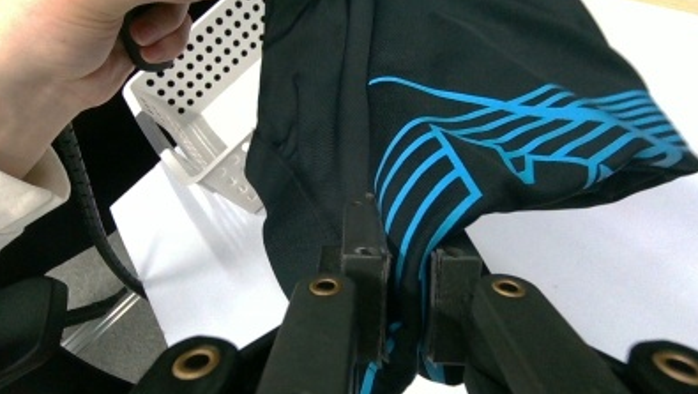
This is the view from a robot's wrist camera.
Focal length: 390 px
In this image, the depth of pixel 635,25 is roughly 12.4 in.
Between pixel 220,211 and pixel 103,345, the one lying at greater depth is pixel 103,345.
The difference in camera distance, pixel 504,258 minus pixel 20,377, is -2.6 in.
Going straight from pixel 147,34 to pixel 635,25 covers 14.5 in.
